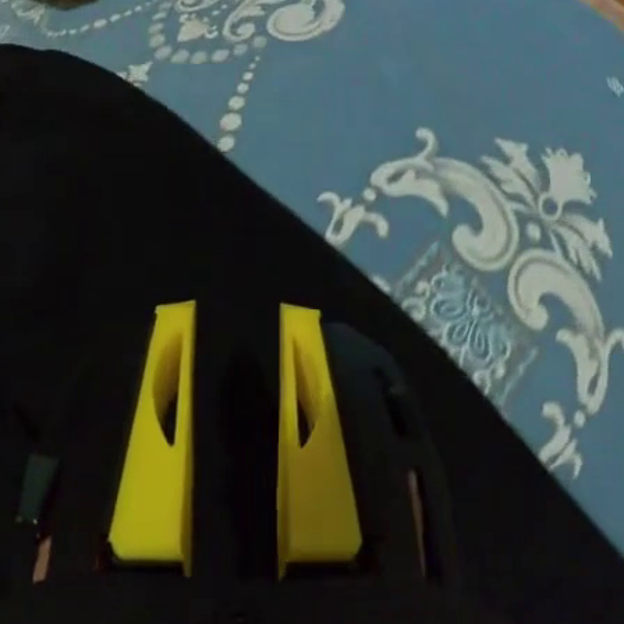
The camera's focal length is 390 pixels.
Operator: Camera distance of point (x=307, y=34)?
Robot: 13.3 in.
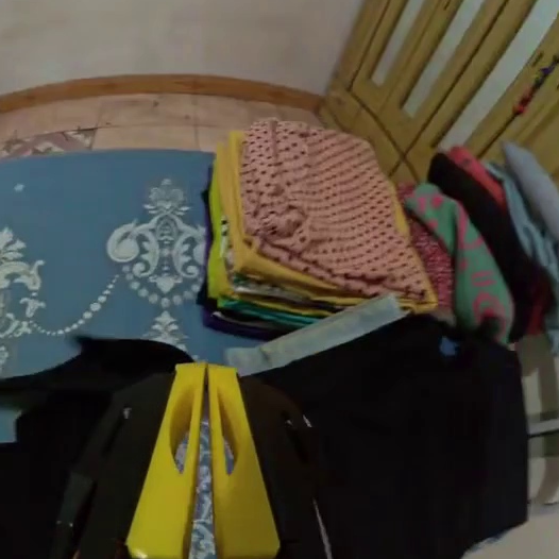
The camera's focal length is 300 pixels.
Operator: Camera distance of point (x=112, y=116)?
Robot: 65.2 in.
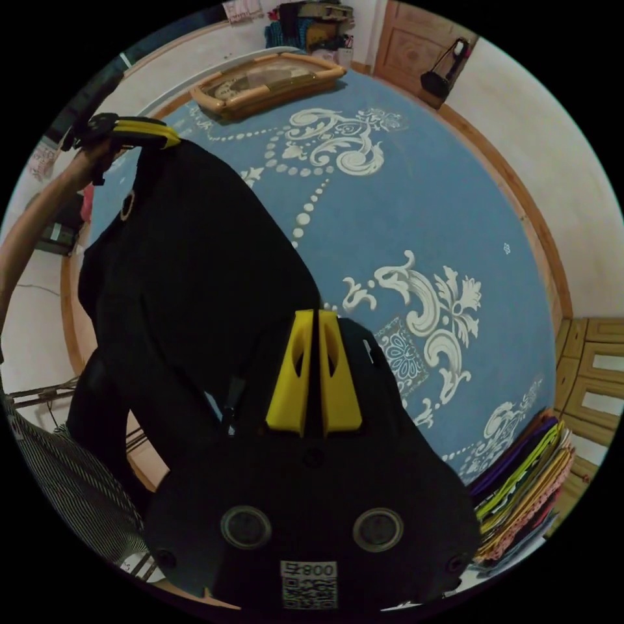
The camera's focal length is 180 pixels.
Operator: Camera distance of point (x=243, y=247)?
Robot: 8.9 in.
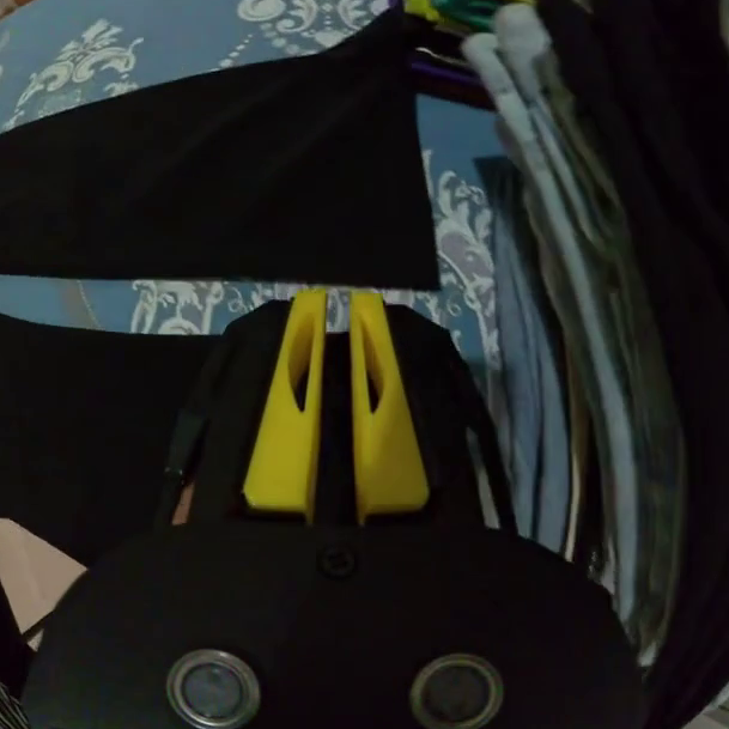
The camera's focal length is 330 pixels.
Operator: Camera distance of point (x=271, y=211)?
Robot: 10.0 in.
